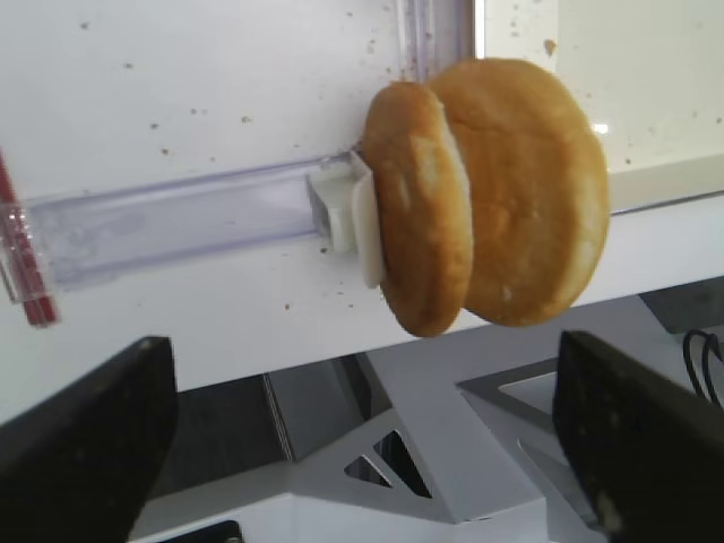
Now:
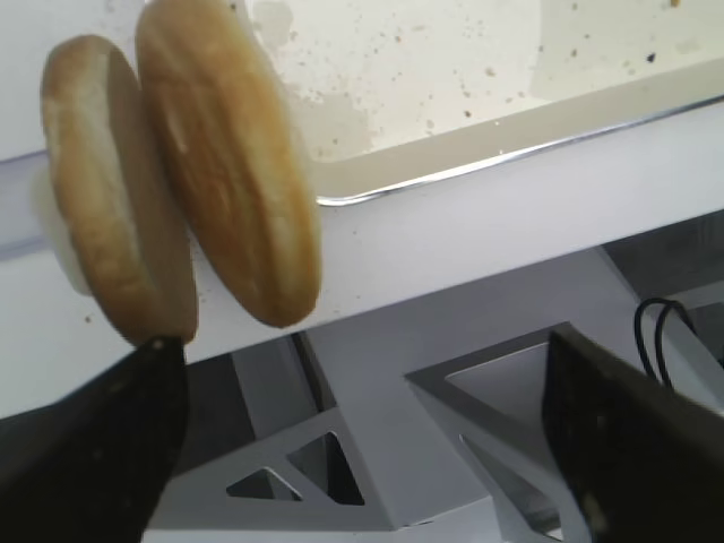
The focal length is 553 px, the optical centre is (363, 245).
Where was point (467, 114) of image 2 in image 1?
[625, 161]
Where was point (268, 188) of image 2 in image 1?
[587, 220]
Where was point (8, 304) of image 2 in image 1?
[228, 288]
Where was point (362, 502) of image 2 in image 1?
[429, 495]
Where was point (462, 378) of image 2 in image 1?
[516, 389]
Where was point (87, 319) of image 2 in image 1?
[286, 307]
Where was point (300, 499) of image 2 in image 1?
[390, 486]
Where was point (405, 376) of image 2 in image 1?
[458, 384]
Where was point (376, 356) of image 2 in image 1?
[427, 363]
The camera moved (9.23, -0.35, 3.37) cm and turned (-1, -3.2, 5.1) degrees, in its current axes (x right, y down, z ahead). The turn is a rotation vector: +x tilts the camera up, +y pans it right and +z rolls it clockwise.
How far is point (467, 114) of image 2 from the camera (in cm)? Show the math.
Same point in image 1: (625, 161)
Lens distortion: small
With the camera's turn undone = (625, 161) rotated by (1, 3.2, -5.1) degrees = (655, 123)
Disparity in x = 655 - 467 = 188 px
Pixels from centre = 655 - 363 = 292 px
Depth = (focal length · move right - pixels from centre · move ahead) / disparity = (553 · 9.23 - 292 · 3.37) / 188 = (5104.19 - 984.04) / 188 = 4120.15 / 188 = 21.9 cm
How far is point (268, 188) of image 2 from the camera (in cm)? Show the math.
Same point in image 1: (587, 220)
Lens distortion: small
With the camera's turn undone = (587, 220) rotated by (1, 3.2, -5.1) degrees = (620, 188)
Disparity in x = 620 - 268 = 352 px
Pixels from centre = 620 - 363 = 257 px
Depth = (focal length · move right - pixels from centre · move ahead) / disparity = (553 · 9.23 - 257 · 3.37) / 352 = (5104.19 - 866.09) / 352 = 4238.1 / 352 = 12.0 cm
